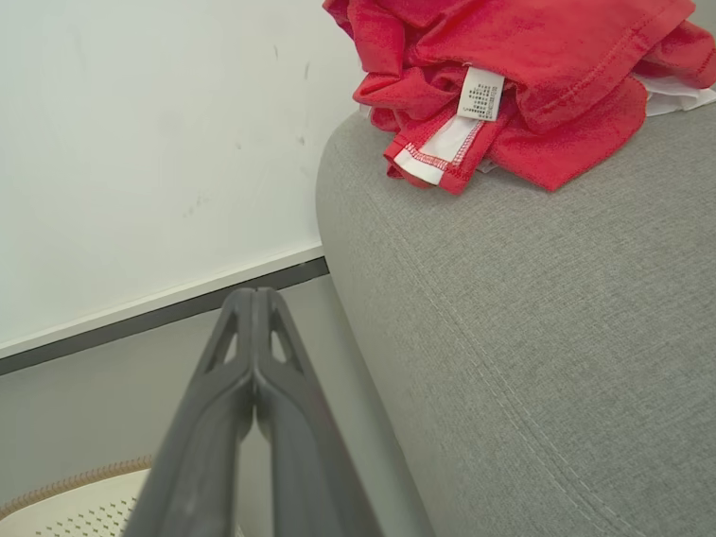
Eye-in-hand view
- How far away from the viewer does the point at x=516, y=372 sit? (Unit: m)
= 0.249
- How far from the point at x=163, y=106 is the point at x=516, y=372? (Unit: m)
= 0.545
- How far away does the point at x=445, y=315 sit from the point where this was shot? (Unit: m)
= 0.299
